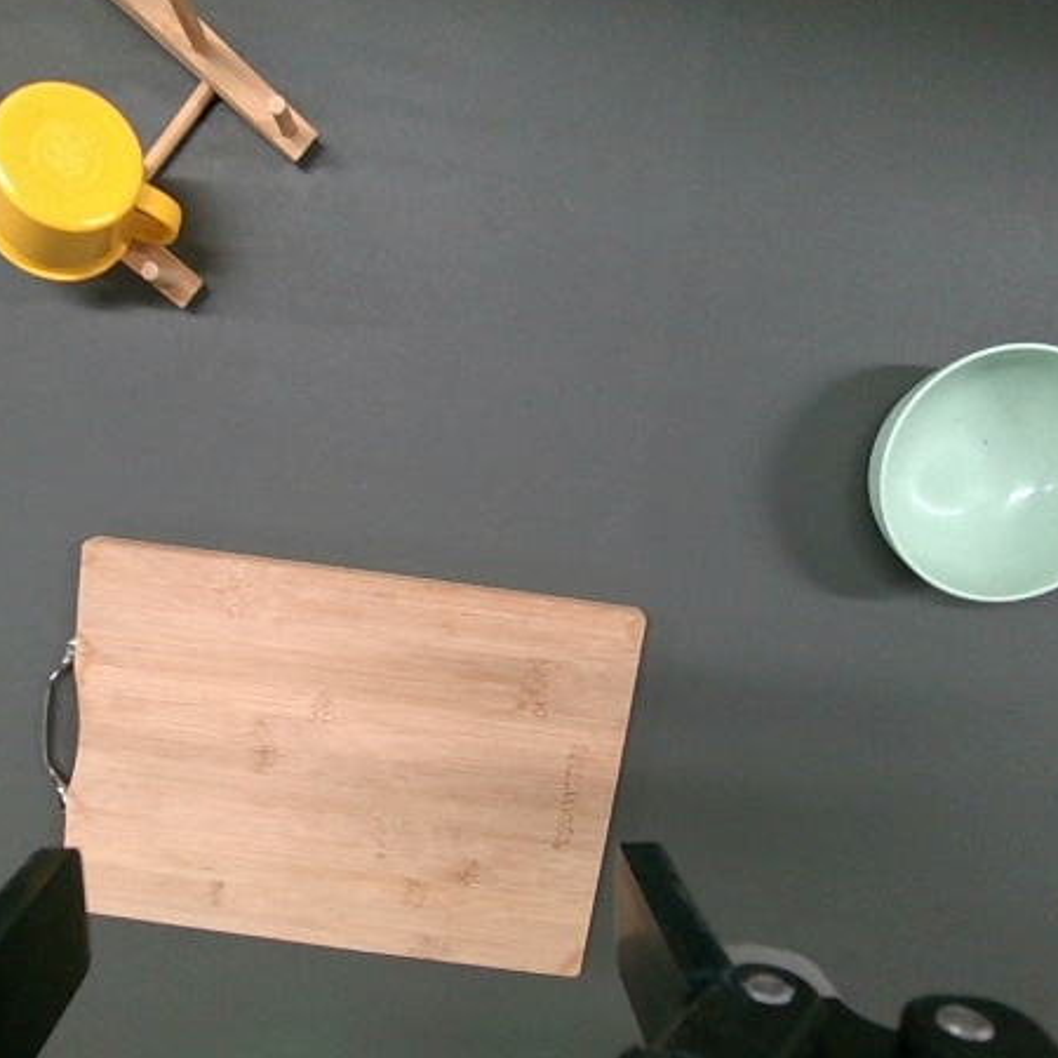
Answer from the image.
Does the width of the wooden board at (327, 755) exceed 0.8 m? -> no
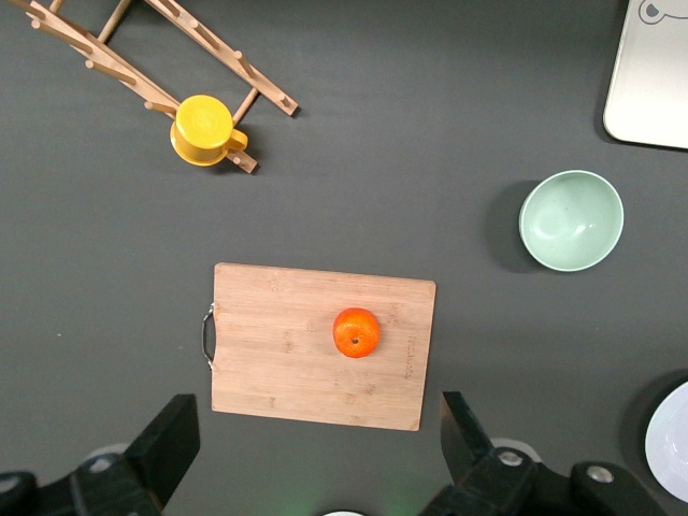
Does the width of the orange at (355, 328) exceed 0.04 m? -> yes
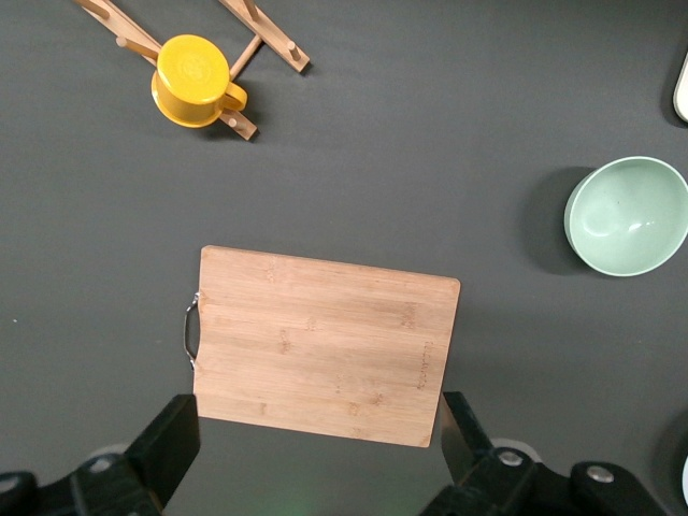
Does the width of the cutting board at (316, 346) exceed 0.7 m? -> no
